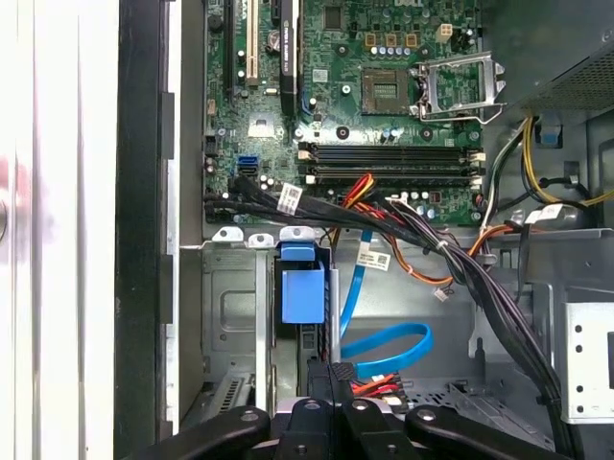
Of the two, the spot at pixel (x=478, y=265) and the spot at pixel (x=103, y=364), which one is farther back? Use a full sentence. Given the spot at pixel (x=478, y=265) and the spot at pixel (x=103, y=364), the farther one from the lens is the spot at pixel (x=103, y=364).
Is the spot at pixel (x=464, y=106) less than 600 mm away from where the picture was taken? Yep
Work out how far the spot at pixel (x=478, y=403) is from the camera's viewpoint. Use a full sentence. The range from the camera to the spot at pixel (x=478, y=403) is 309 mm.
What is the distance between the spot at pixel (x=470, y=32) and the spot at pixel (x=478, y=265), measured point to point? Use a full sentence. The distance separating the spot at pixel (x=470, y=32) and the spot at pixel (x=478, y=265) is roughly 213 mm.
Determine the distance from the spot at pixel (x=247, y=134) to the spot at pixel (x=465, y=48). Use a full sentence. Between the spot at pixel (x=247, y=134) and the spot at pixel (x=465, y=48), the distance is 210 mm.
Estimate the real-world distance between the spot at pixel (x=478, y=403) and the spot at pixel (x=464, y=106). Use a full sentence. The straight-line distance between the spot at pixel (x=478, y=403) and the spot at pixel (x=464, y=106) is 247 mm.
